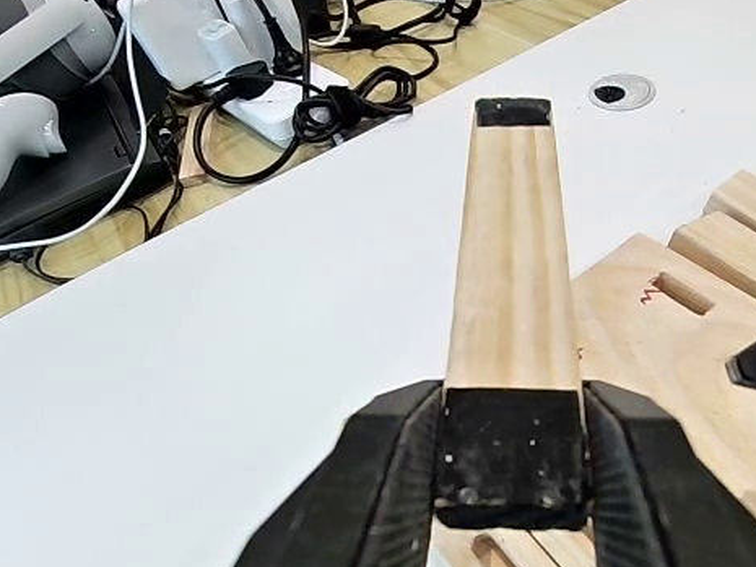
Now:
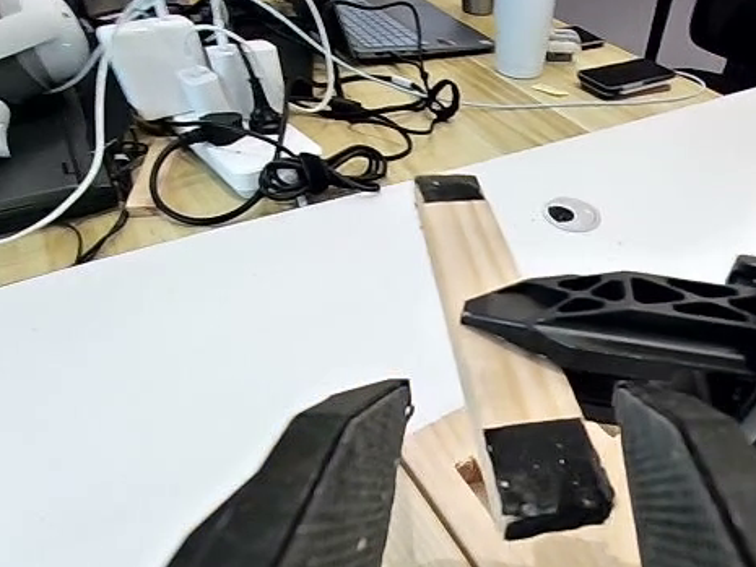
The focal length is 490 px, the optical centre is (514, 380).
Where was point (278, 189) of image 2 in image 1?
[313, 130]
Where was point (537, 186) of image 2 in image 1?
[579, 70]
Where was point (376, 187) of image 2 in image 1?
[408, 108]
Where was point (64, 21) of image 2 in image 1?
[85, 6]
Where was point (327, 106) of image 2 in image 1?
[346, 36]
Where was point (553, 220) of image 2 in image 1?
[601, 102]
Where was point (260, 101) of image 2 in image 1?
[280, 42]
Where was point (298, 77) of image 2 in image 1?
[312, 11]
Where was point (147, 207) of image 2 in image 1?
[197, 175]
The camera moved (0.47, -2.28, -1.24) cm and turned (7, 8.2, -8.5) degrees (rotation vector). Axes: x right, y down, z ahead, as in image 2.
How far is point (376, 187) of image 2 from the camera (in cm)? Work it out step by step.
Match in image 1: (408, 108)
Lens distortion: small
With the camera's turn undone = (408, 108) rotated by (-7, -8.2, 8.5) degrees = (378, 157)
Parallax in y = 157 - 187 = -30 px
Pixels from centre = 157 - 380 = -223 px
Depth = (focal length * move down - pixels from centre * move ahead) / parallax = (490 * (-2.28) - (-223) * (-1.24)) / (-30) = (-1117.2 - 276.52) / (-30) = -1393.72 / (-30) = 46.5 cm
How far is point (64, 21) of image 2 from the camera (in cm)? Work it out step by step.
Match in image 1: (85, 6)
Lens distortion: too large to triangulate
Depth: about 45.4 cm
